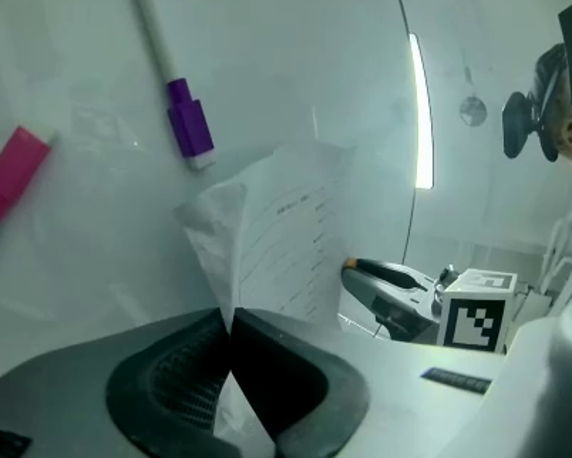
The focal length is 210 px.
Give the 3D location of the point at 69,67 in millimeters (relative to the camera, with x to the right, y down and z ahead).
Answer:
(-77, -61, 40)

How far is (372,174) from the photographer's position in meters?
0.304

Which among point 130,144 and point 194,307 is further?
point 194,307

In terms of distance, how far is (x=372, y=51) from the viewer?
24.3 centimetres

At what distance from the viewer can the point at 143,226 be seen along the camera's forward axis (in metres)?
0.084

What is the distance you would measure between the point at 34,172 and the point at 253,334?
111 millimetres

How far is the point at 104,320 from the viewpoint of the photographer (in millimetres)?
78

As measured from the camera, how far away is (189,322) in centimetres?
8.6

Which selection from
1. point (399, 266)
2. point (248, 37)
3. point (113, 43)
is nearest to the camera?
point (113, 43)

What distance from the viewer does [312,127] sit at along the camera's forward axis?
16.6cm

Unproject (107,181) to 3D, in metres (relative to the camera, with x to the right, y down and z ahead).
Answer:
(-0.072, -0.019, 0.066)

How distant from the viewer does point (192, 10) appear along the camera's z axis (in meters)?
0.069

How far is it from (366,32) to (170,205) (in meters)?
0.327

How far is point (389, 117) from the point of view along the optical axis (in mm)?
331

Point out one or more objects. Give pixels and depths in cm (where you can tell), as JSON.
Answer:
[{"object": "sheet", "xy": [278, 226]}, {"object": "purple marker", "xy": [164, 57], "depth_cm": 6.5}]

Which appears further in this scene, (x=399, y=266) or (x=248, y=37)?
(x=399, y=266)

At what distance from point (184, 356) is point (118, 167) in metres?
0.082

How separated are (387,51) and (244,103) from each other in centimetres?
35.7
